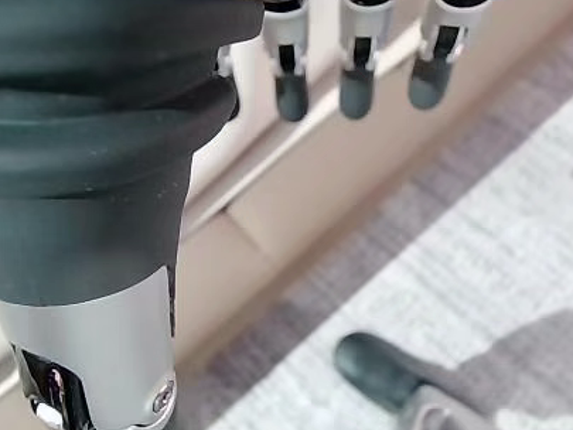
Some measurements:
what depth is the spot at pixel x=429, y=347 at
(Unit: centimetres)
around 52.0 centimetres
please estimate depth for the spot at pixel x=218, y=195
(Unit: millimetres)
around 363 millimetres
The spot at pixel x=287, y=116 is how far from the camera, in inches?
around 7.8 inches
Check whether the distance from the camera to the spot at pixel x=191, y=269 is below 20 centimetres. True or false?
false
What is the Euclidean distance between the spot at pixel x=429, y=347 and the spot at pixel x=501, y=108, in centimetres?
around 34.3 centimetres
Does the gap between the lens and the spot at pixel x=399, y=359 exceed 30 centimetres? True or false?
true
